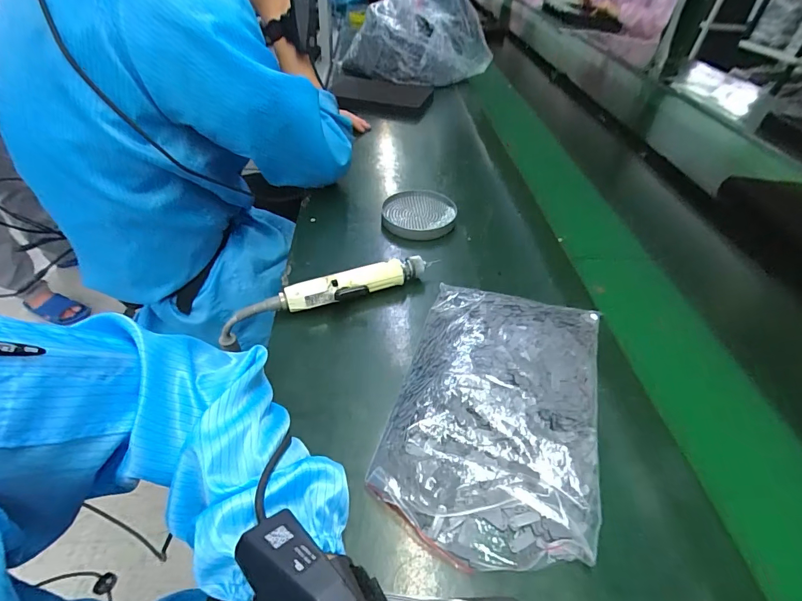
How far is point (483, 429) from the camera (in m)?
0.359
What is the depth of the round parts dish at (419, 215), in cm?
61.8
